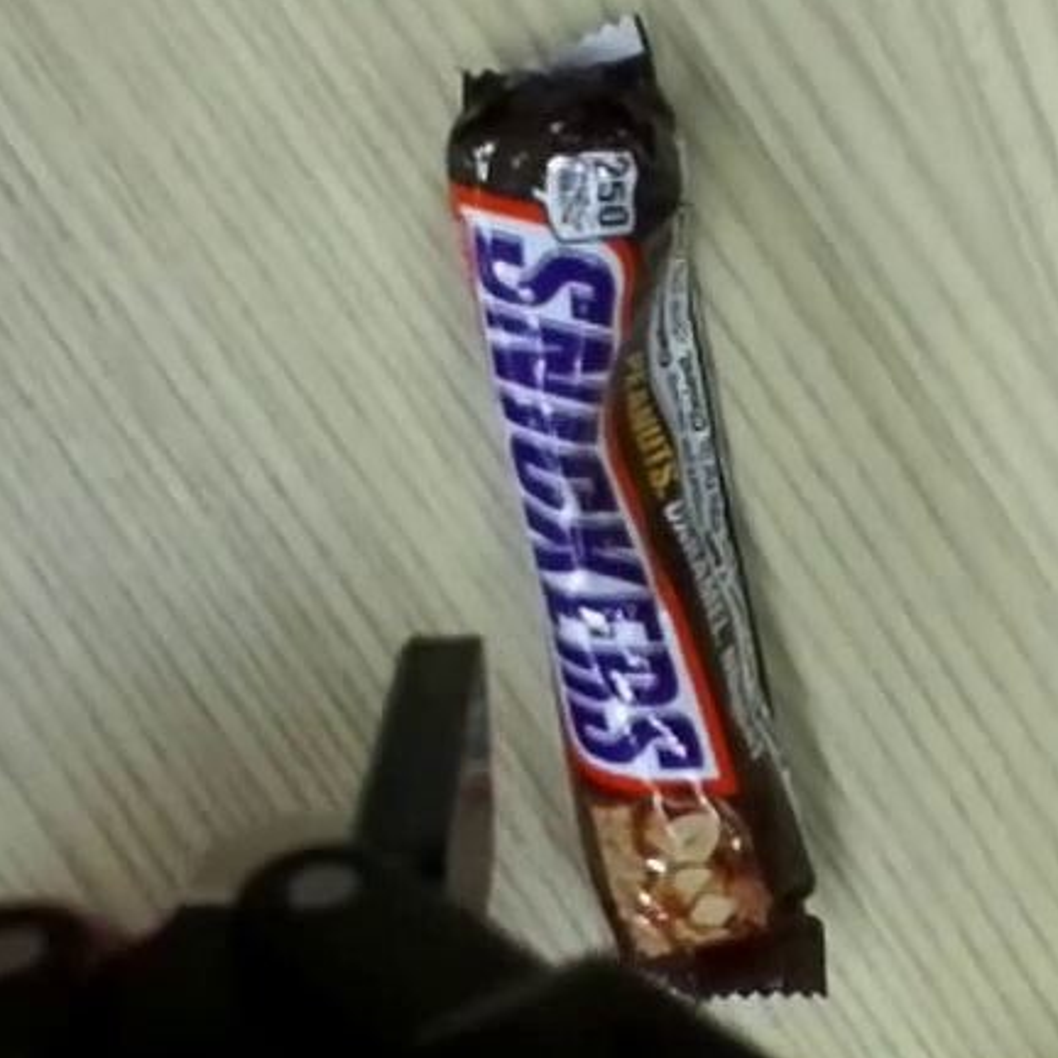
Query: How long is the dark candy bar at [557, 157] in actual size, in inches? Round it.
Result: 5 in
